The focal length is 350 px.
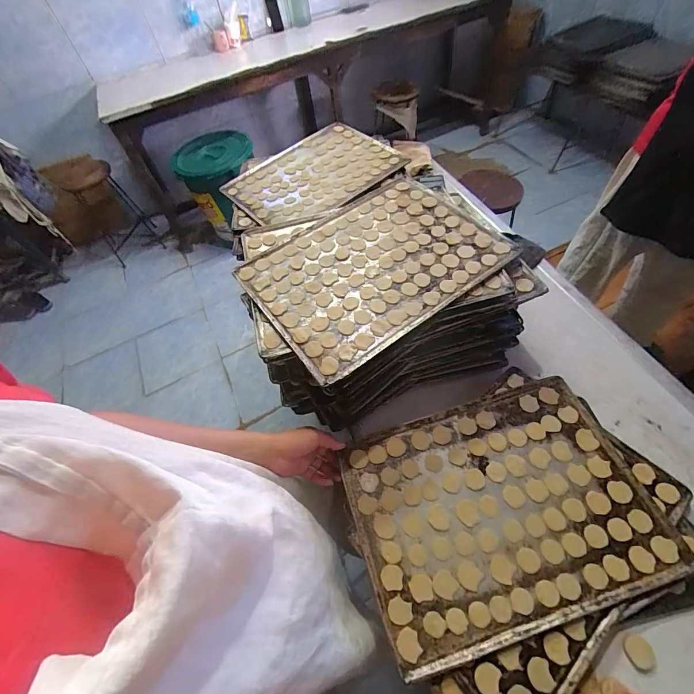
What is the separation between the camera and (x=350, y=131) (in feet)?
3.603

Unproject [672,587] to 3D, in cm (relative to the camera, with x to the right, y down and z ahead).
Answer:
(45.9, 33.9, 48.9)

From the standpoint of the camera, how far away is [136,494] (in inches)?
7.84

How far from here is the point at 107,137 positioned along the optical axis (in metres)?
2.126

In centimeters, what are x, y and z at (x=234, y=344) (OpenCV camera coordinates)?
(-63.2, -1.5, 194.7)

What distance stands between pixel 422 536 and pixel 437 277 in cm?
43.4

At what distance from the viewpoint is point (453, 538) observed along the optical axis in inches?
21.35

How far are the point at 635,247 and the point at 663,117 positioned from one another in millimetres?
334

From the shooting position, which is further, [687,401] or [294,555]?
[687,401]

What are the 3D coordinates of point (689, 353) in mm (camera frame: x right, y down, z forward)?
(1304, 23, 1321)

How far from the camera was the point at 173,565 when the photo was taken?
17.3 centimetres

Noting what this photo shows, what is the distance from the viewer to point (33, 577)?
16.8cm

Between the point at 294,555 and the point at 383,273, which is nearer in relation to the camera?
the point at 294,555

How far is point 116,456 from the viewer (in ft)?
0.647

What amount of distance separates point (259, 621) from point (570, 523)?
499 mm

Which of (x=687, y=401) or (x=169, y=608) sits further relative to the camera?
(x=687, y=401)

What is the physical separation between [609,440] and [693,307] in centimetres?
136.4

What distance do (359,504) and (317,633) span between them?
0.227 metres

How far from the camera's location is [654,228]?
937 mm

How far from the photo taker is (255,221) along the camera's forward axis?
0.927m

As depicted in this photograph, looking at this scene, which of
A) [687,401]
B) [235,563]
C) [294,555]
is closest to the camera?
[235,563]

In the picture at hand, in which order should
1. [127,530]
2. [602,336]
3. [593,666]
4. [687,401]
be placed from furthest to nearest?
[602,336] → [687,401] → [593,666] → [127,530]

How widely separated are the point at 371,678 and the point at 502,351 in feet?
3.693
